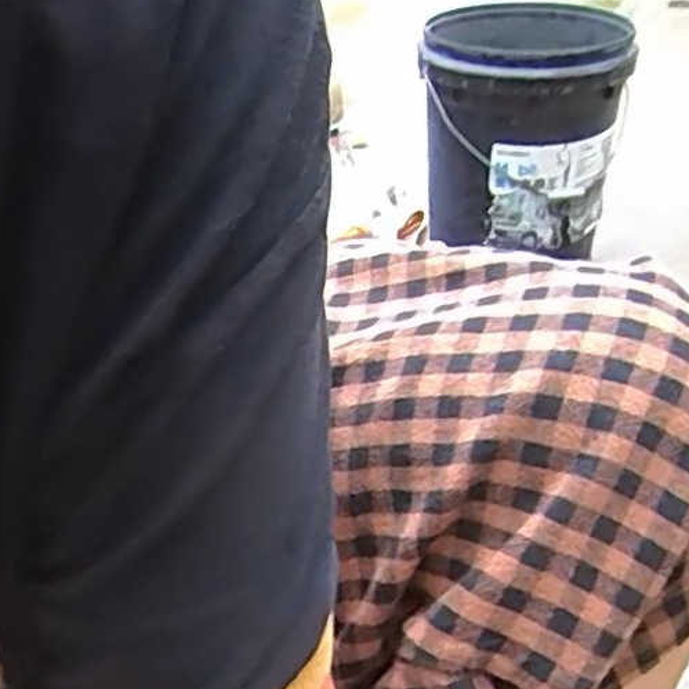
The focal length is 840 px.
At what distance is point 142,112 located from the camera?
0.545ft

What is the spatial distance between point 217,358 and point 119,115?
5.8 centimetres

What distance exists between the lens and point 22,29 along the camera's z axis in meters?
0.153

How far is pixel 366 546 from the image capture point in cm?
30.6

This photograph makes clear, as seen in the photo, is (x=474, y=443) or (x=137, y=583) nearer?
(x=137, y=583)

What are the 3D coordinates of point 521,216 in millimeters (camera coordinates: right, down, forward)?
(275, -200, 1310)

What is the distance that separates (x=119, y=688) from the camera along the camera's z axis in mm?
221

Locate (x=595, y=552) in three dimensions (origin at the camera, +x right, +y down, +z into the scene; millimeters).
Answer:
(79, 66, 267)

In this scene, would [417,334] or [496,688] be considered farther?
[417,334]

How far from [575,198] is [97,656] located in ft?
3.983

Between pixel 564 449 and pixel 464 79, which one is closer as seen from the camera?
pixel 564 449

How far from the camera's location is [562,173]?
4.194ft

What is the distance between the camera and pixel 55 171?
164 millimetres

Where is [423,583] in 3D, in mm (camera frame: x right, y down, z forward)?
(28, 84, 298)

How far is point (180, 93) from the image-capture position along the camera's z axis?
0.169 metres

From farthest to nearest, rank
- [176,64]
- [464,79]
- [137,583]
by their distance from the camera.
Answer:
[464,79] → [137,583] → [176,64]

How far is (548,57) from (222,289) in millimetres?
1108

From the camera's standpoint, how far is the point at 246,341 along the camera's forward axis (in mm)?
196

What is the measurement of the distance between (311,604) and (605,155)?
3.902 ft

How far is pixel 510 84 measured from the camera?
3.892 ft

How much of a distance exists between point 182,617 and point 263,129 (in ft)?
0.410

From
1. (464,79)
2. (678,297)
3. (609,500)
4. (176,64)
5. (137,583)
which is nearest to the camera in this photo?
(176,64)
